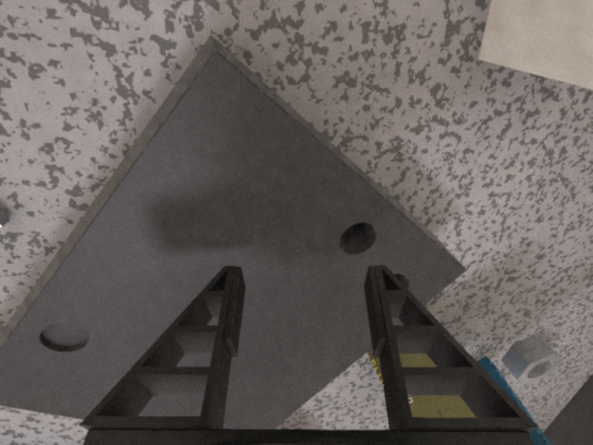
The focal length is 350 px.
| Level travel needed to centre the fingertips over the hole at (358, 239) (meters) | 0.030 m |
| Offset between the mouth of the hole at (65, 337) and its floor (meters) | 0.003 m |
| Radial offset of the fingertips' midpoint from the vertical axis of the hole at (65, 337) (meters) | 0.101 m |
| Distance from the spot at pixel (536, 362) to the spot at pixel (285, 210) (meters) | 0.294 m |
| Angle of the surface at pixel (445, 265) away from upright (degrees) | 90° |
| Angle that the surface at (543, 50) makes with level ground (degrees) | 90° |
